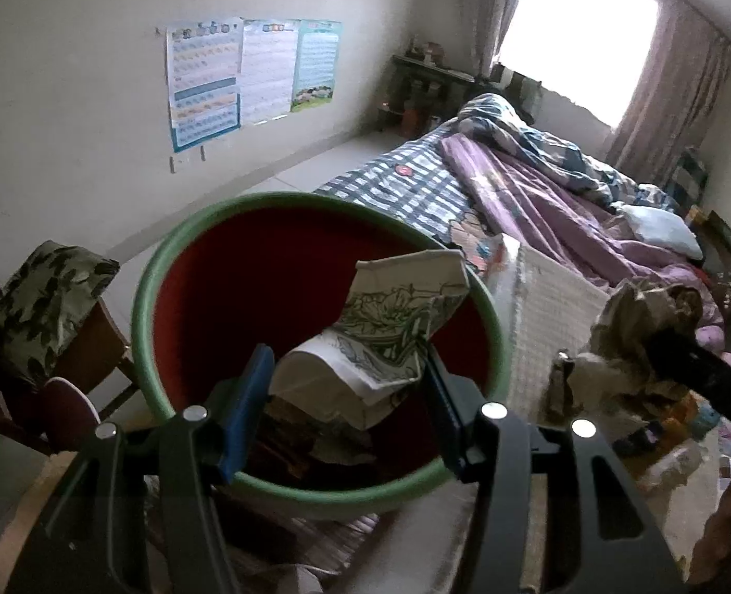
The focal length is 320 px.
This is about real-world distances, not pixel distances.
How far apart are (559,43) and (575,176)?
1.572 m

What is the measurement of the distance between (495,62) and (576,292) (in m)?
2.677

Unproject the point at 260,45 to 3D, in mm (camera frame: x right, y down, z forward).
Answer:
(-493, -1197, 1123)

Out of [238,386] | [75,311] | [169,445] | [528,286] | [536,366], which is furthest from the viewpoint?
[75,311]

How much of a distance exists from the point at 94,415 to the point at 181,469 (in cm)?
49.3

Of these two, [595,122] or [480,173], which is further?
[595,122]

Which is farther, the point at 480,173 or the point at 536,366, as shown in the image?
the point at 480,173

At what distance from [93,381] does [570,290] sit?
2.931 feet

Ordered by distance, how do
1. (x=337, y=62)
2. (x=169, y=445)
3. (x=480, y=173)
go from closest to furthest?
(x=169, y=445) → (x=480, y=173) → (x=337, y=62)

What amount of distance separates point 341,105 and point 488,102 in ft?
3.461

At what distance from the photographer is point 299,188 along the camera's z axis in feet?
5.886

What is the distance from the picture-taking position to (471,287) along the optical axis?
0.242 m

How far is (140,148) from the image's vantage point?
3.157ft

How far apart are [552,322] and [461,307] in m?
0.149

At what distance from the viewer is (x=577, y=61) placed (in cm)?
164.2

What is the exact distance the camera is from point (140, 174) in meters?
1.042

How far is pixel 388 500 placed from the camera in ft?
0.422

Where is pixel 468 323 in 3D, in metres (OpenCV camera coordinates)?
(0.078, 0.021, 0.235)

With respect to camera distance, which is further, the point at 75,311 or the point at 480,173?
the point at 480,173

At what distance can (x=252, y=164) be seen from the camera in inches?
64.15

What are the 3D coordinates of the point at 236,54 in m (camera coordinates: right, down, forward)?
(-0.575, -1.090, 1.059)

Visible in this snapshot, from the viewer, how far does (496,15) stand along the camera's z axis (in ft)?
5.395

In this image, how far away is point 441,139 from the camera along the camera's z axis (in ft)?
4.603
